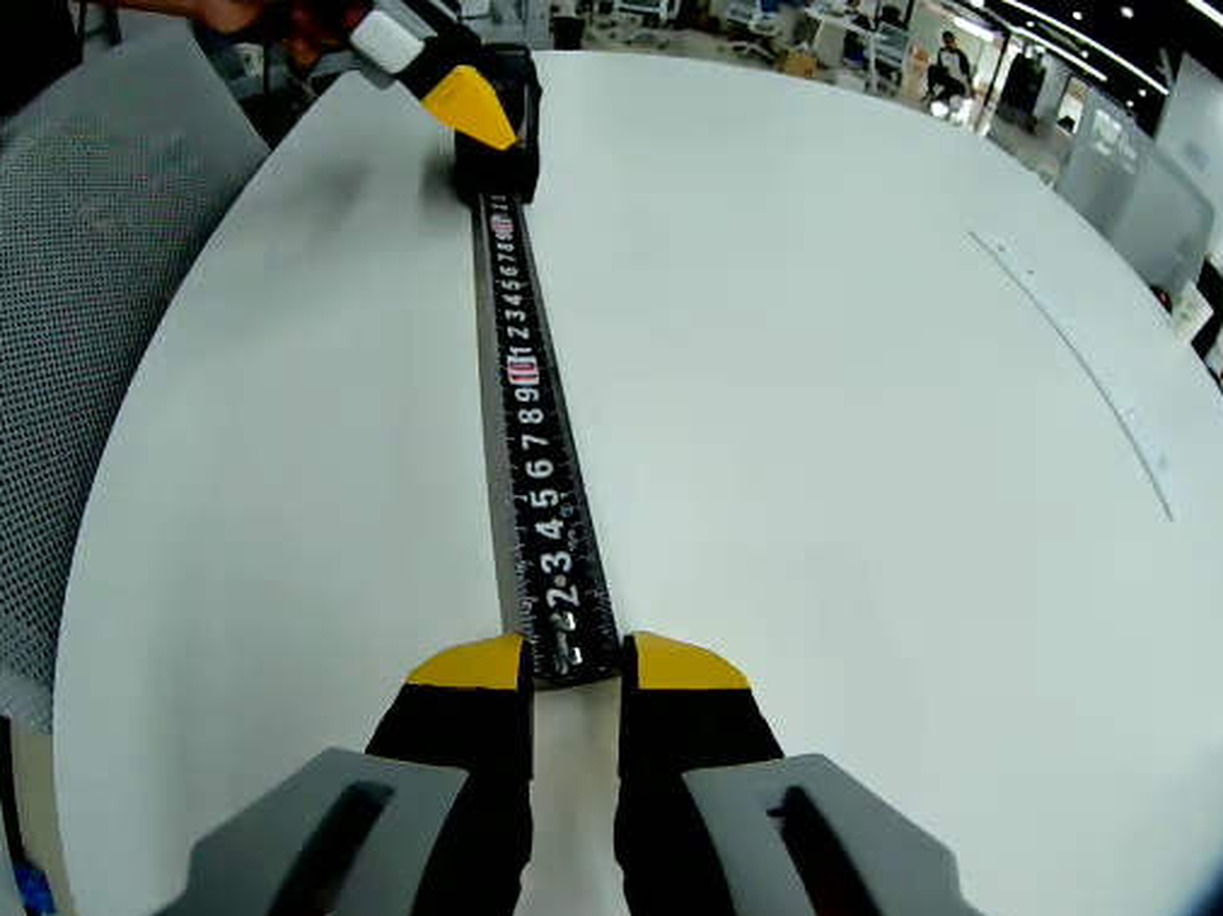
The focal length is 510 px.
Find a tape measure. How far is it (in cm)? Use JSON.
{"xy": [542, 518], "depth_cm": 13.7}
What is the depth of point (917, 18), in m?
3.178
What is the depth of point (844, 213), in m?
0.299
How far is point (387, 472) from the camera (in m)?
0.154
